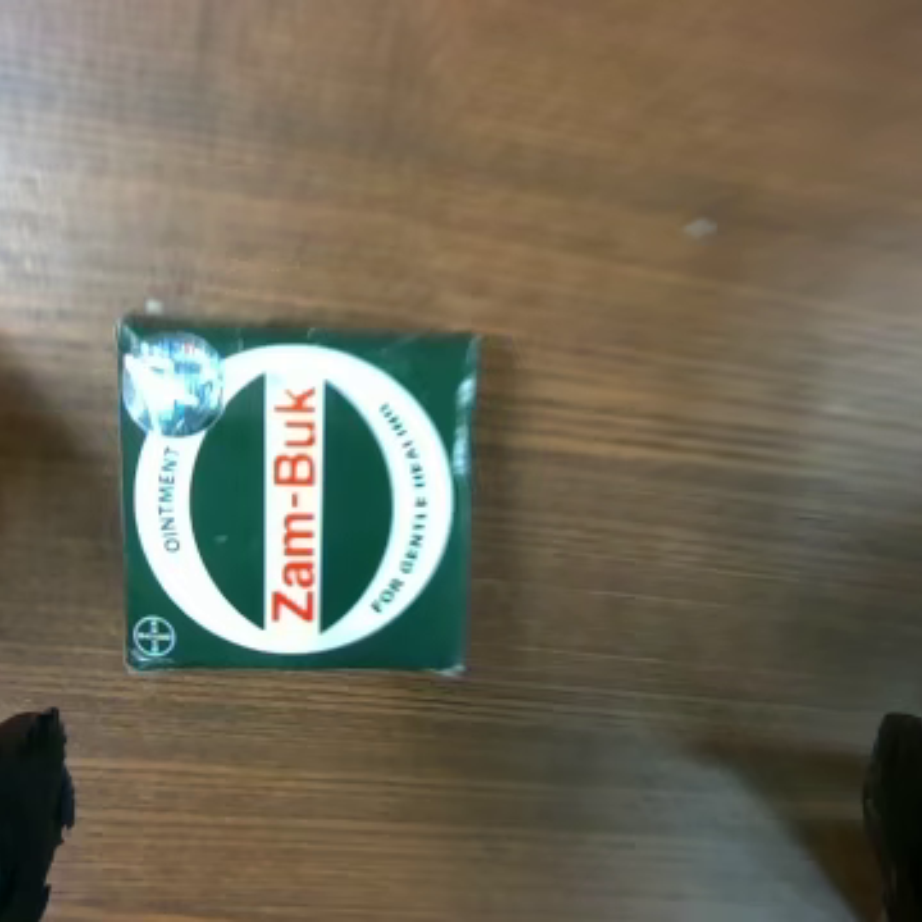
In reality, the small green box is 60 millimeters wide.
